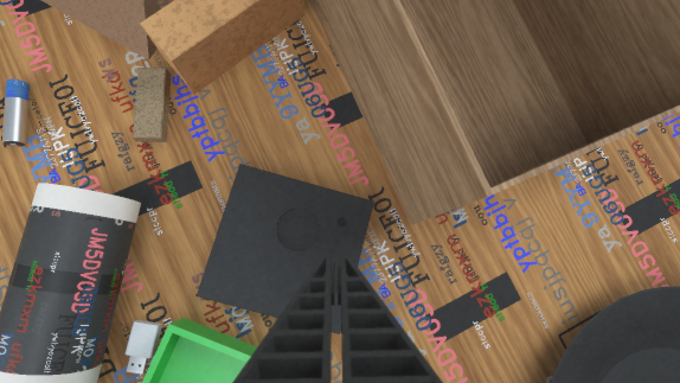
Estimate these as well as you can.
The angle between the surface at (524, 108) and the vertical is 90 degrees.
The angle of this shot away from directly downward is 11 degrees.
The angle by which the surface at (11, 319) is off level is 20 degrees.
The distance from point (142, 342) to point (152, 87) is 19.5 centimetres.
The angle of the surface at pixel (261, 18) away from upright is 0 degrees.
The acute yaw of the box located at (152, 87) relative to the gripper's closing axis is 90 degrees.
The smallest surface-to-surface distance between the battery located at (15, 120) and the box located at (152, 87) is 8.2 centimetres.
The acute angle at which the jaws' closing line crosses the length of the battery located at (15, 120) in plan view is 87 degrees.
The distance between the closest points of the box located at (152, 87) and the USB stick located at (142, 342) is 13.9 centimetres.
